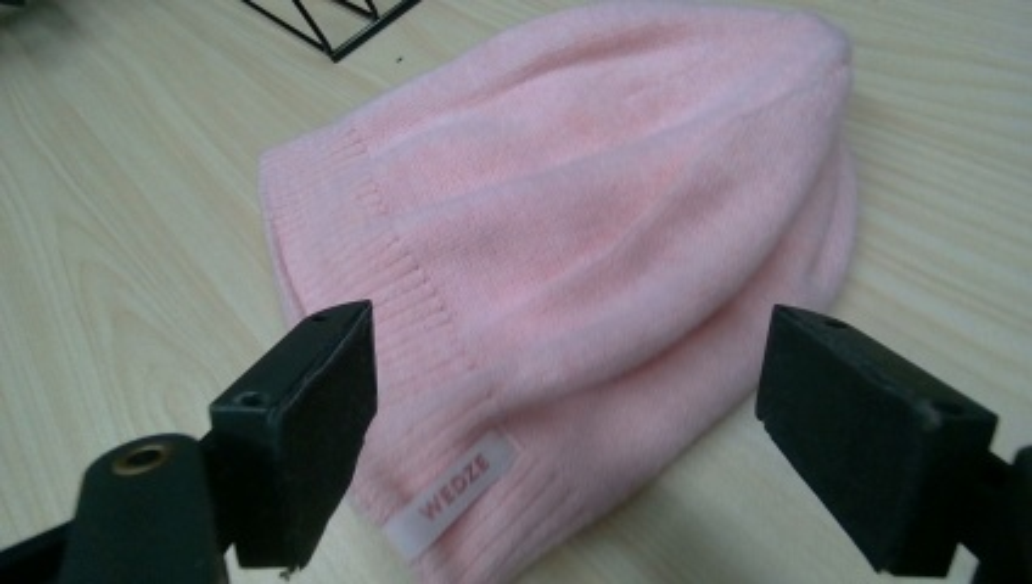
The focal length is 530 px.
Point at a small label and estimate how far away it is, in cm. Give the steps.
Position in the image: (453, 483)
Edge pixels: (395, 546), (505, 439)
Apparent size = sqrt((505 - 395)^2 + (546 - 439)^2) = 153 px
Physical size ≈ 3.6 cm
Depth = focal length * physical size / apparent size = 530 * 3.6 / 153 = 12.5 cm
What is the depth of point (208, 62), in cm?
30.8
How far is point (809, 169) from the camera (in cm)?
15.4
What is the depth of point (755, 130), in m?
0.158
